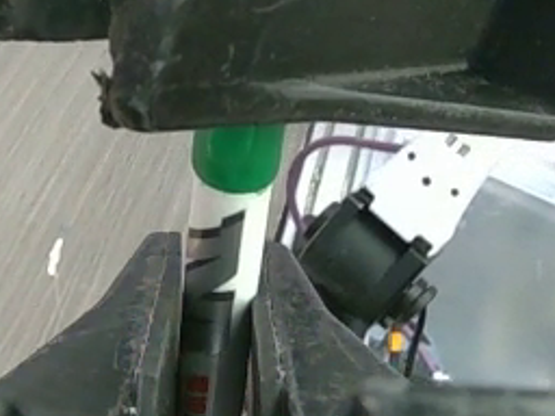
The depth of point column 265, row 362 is 9.3 cm.
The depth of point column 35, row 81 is 71.8 cm.
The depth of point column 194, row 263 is 11.3 cm.
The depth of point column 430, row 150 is 53.3 cm.
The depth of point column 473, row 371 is 70.6 cm.
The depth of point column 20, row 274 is 60.2 cm.
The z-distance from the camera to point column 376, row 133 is 83.0 cm.
